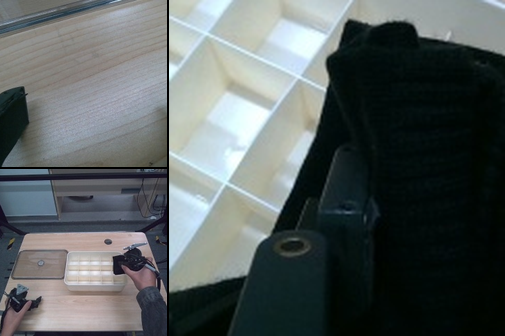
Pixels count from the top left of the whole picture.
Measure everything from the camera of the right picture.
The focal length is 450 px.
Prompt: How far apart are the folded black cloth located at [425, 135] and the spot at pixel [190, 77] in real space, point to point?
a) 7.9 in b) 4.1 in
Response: a

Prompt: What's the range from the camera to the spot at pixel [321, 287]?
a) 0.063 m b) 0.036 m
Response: a

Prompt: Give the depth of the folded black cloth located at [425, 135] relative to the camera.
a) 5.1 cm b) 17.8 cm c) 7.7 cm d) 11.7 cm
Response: c

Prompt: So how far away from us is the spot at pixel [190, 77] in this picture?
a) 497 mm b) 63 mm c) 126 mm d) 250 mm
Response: d

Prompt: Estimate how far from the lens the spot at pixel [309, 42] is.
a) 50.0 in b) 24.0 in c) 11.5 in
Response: c

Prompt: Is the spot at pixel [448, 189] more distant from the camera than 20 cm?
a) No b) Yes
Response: a

